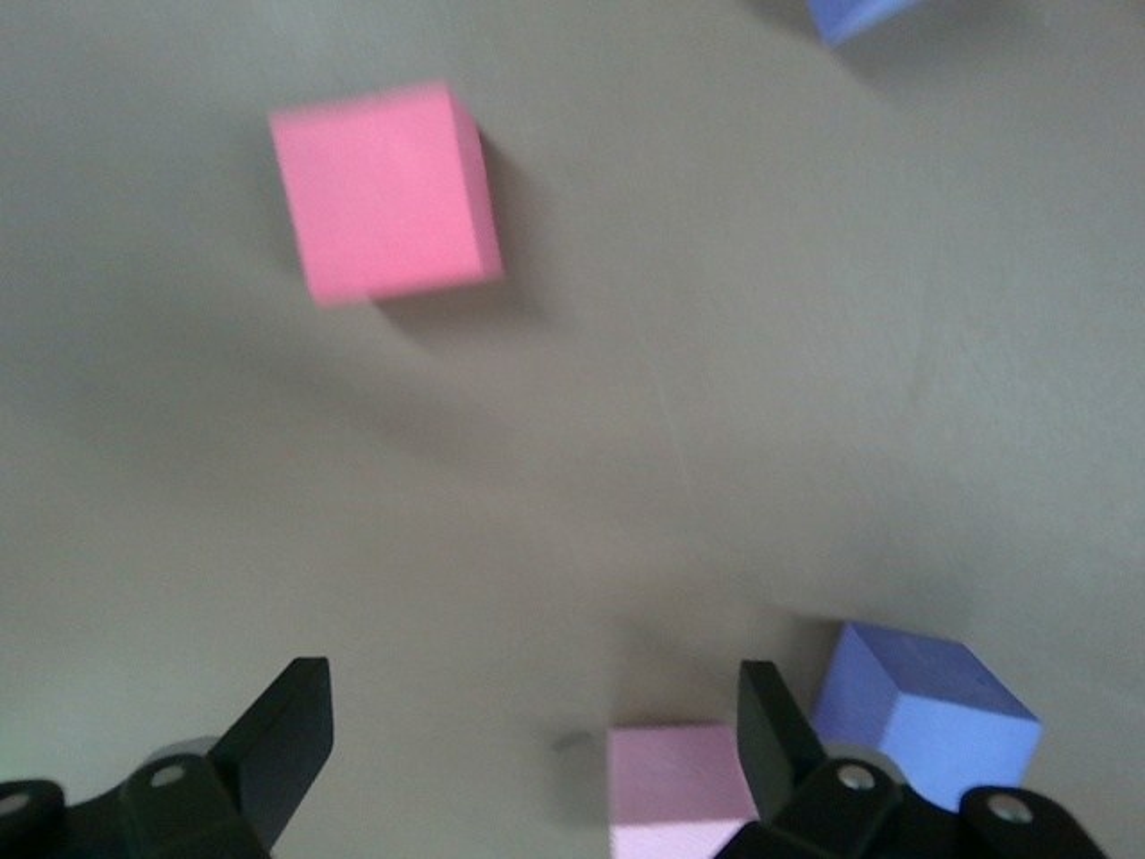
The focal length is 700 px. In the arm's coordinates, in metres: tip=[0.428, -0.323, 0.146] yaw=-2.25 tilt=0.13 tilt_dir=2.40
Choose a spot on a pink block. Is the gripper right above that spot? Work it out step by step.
Pink block: pixel (673, 786)
Spot straight below the gripper: (557, 501)
Gap right in the image ≈ 0.050 m
Gap up in the image ≈ -0.124 m
Image right, in the arm's axes = (cos(yaw), sin(yaw)) = (cos(-2.25), sin(-2.25)) = (-0.628, -0.778)
Image up, in the arm's axes = (-sin(yaw), cos(yaw)) = (0.778, -0.628)
Move = gap right · image right + gap up · image up = 0.050 · (-0.628, -0.778) + (-0.124) · (0.778, -0.628) = (-0.128, 0.039) m
Target = tip + move = (0.428, -0.323) + (-0.128, 0.039) = (0.300, -0.284) m
Length of the move = √((-0.128)² + 0.039²) = 0.134 m
Lined up (within 0.02 m)? 0.134 ≥ 0.02, so no
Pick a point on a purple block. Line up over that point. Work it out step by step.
Purple block: pixel (929, 716)
Spot straight below the gripper: (557, 501)
Gap right in the image ≈ 0.149 m
Gap up in the image ≈ -0.075 m
Image right, in the arm's axes = (cos(yaw), sin(yaw)) = (cos(-2.25), sin(-2.25)) = (-0.628, -0.778)
Image up, in the arm's axes = (-sin(yaw), cos(yaw)) = (0.778, -0.628)
Move = gap right · image right + gap up · image up = 0.149 · (-0.628, -0.778) + (-0.075) · (0.778, -0.628) = (-0.152, -0.069) m
Target = tip + move = (0.428, -0.323) + (-0.152, -0.069) = (0.276, -0.392) m
Length of the move = √((-0.152)² + (-0.069)²) = 0.167 m
Lined up before moving (within 0.02 m)? 0.167 ≥ 0.02, so no
